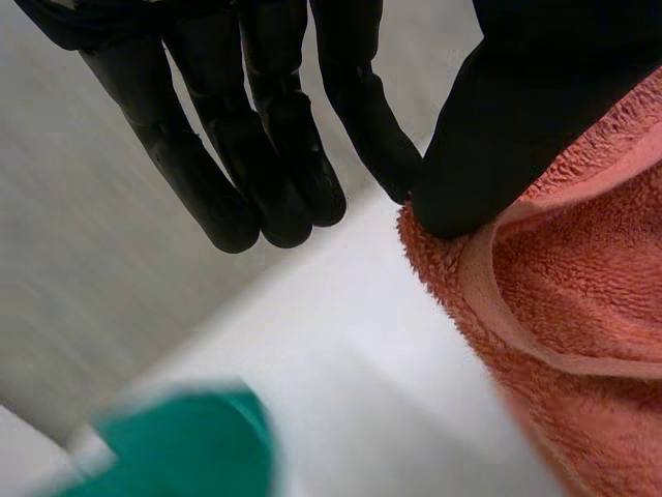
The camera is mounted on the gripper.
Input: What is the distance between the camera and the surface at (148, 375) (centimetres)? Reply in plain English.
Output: The distance from the camera to the surface at (148, 375) is 59.8 centimetres.
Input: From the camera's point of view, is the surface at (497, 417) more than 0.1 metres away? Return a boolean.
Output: True
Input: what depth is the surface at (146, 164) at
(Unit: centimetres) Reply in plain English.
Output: The surface at (146, 164) lies at roughly 55.4 centimetres from the camera.
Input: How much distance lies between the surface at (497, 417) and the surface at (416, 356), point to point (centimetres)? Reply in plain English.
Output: distance from the surface at (497, 417) to the surface at (416, 356) is roughly 8.6 centimetres
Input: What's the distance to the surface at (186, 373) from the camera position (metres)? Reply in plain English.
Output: In camera coordinates, the surface at (186, 373) has a depth of 0.554 metres.
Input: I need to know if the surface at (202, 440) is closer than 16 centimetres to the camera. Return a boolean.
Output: False
